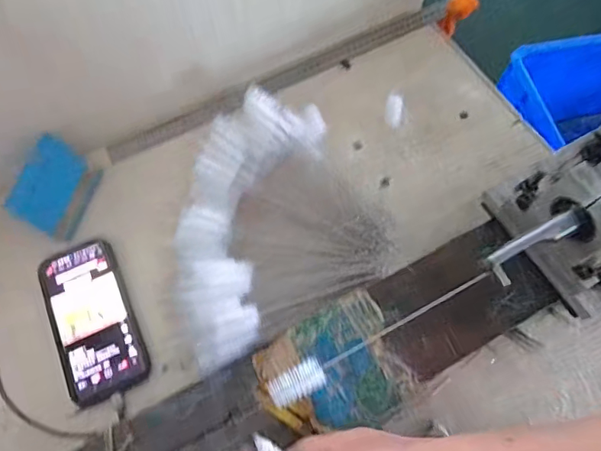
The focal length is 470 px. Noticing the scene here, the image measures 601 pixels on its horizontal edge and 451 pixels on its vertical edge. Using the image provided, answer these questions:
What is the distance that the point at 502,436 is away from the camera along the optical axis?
0.34 meters

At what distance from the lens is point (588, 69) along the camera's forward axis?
1.08 metres

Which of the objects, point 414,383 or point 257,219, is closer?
point 414,383

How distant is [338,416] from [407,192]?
279mm

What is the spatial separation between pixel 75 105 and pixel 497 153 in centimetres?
50.9

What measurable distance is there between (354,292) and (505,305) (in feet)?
0.48

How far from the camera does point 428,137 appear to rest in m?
0.60

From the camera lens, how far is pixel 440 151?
1.948 ft

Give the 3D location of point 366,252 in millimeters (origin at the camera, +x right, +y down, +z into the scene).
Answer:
(72, 29, 517)

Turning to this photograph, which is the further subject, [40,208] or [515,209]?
[40,208]

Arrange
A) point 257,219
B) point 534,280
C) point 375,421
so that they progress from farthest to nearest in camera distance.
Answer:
point 257,219 → point 534,280 → point 375,421

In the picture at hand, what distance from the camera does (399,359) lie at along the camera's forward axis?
1.458 ft

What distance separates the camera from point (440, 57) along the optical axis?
63.9 centimetres

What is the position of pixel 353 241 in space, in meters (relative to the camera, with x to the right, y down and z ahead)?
(0.057, 0.017, 0.520)

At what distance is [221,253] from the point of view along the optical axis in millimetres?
465

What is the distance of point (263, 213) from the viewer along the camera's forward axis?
20.73 inches

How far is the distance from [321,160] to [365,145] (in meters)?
0.07

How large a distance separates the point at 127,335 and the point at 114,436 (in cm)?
18.0

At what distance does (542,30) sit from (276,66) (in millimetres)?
962

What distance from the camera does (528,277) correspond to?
47.1 centimetres

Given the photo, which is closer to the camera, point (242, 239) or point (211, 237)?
point (211, 237)

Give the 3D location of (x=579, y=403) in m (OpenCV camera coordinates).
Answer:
(0.276, 0.176, 0.482)

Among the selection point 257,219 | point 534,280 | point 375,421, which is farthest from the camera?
point 257,219
